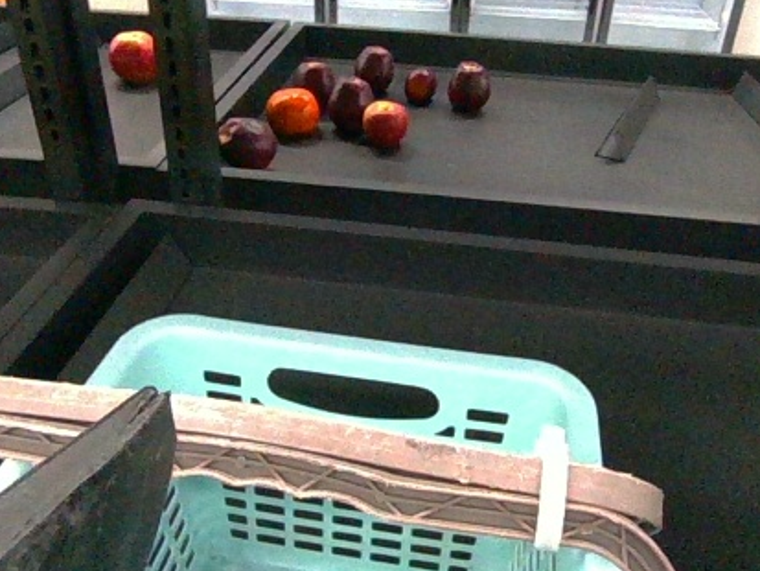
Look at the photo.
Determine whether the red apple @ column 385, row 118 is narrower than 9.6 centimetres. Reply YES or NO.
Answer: YES
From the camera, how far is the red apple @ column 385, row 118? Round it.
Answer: About 1.18 metres from the camera.
